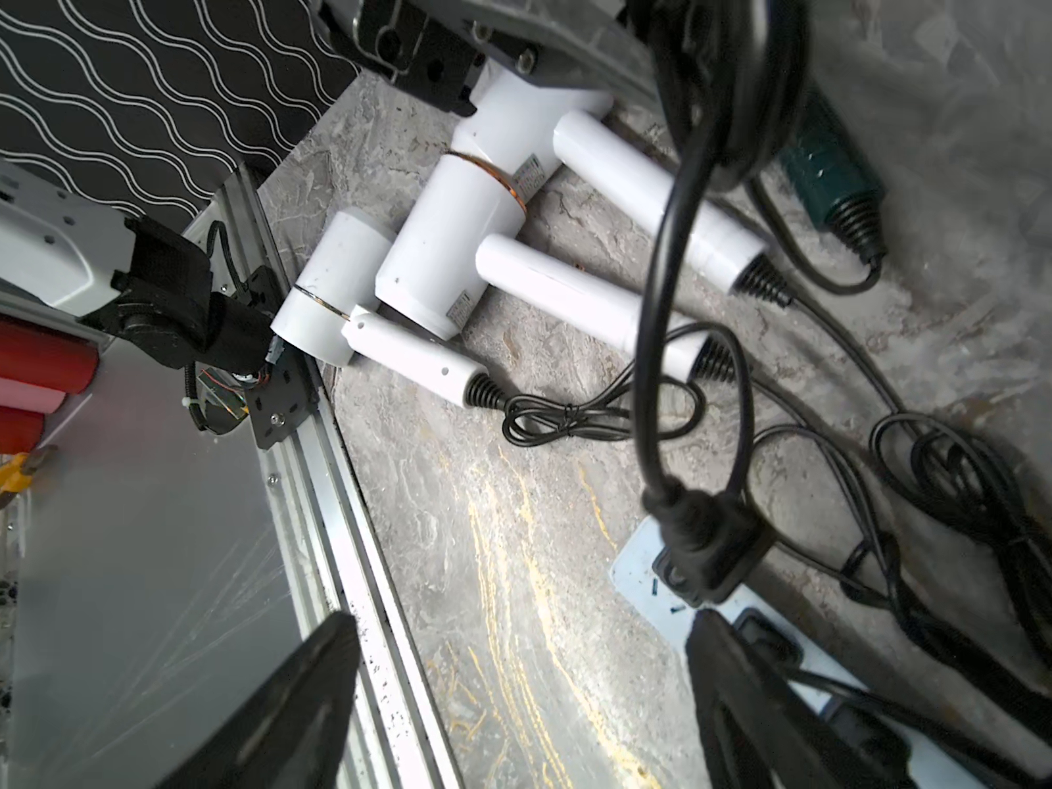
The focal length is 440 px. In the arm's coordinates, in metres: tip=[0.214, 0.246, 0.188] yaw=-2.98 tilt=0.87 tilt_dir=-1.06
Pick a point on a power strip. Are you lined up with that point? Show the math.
Power strip: at (639, 576)
Spot straight below the gripper: (646, 587)
Gap right in the image ≈ -0.004 m
Gap up in the image ≈ 0.005 m
Image right, in the arm's axes = (cos(yaw), sin(yaw)) = (cos(-2.98), sin(-2.98)) = (-0.987, -0.161)
Image up, in the arm's axes = (-sin(yaw), cos(yaw)) = (0.161, -0.987)
Move = gap right × image right + gap up × image up = -0.004 × (-0.987, -0.161) + 0.005 × (0.161, -0.987) = (0.005, -0.004) m
Goal = tip + move = (0.214, 0.246) + (0.005, -0.004) = (0.219, 0.242) m
Distance to move = √(0.005² + (-0.004)²) = 0.006 m
Lined up (within 0.02 m)? 0.006 < 0.02, so yes
